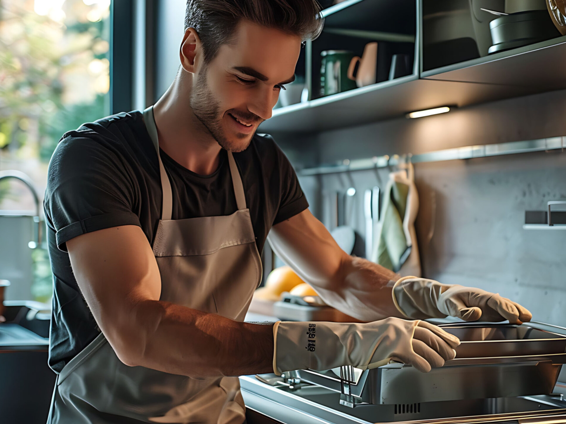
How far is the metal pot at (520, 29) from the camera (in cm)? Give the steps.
Opposite edges: (488, 51), (560, 33)
Physical span: about 14.8 cm
Apparent span = sqrt((560 - 488)^2 + (51 - 33)^2) = 74 px
Focal length: about 660 px
Depth = focal length * physical span / apparent span = 660 * 14.8 / 74 = 132.0 cm
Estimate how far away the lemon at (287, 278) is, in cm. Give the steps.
Opposite edges: (266, 287), (294, 271)
Physical span: about 11.3 cm
Apparent span = sqrt((294 - 266)^2 + (287 - 271)^2) = 32 px
Depth = focal length * physical span / apparent span = 660 * 11.3 / 32 = 233.1 cm
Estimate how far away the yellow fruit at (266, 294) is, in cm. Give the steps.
Opposite edges: (253, 293), (280, 296)
Physical span: about 9.1 cm
Apparent span = sqrt((280 - 253)^2 + (296 - 293)^2) = 27 px
Depth = focal length * physical span / apparent span = 660 * 9.1 / 27 = 222.4 cm
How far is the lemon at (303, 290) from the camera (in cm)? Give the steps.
Opposite edges: (289, 292), (315, 291)
Physical span: about 8.2 cm
Apparent span = sqrt((315 - 289)^2 + (292 - 291)^2) = 26 px
Depth = focal length * physical span / apparent span = 660 * 8.2 / 26 = 208.2 cm
